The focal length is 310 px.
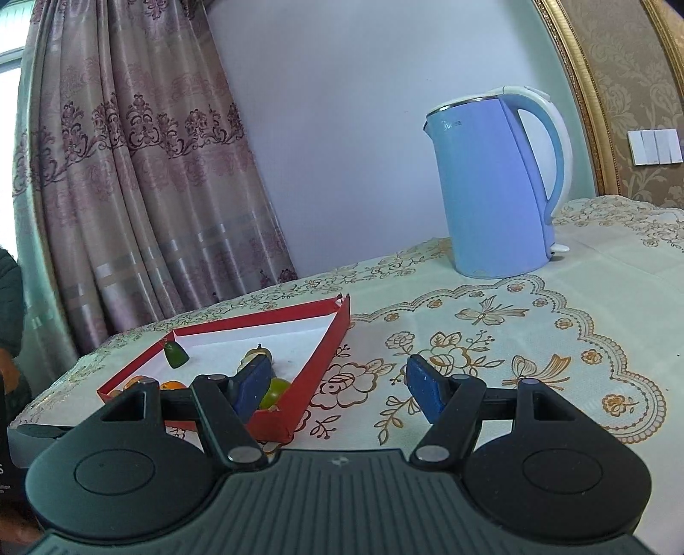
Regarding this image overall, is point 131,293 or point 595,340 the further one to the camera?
point 131,293

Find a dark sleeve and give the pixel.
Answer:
(8, 307)

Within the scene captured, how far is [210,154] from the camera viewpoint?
116.9cm

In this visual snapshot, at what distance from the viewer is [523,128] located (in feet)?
1.043

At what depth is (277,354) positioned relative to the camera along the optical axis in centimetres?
36.5

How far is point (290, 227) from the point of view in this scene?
4.411ft

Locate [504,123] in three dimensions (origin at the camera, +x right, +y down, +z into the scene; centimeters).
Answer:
(19.9, -19.5, 31.3)

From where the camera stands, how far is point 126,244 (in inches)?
36.33

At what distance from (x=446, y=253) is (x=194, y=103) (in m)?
1.203

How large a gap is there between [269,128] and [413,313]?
44.17 inches

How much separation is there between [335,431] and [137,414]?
17.6cm

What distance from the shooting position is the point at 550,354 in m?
0.210

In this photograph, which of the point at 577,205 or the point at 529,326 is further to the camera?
the point at 577,205

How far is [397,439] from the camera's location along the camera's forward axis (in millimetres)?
197

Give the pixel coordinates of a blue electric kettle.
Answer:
(491, 188)

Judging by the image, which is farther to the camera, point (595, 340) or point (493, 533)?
point (595, 340)

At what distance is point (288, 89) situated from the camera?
1.057m

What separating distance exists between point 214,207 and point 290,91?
1.804 ft

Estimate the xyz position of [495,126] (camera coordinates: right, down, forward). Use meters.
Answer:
(0.186, -0.190, 0.316)
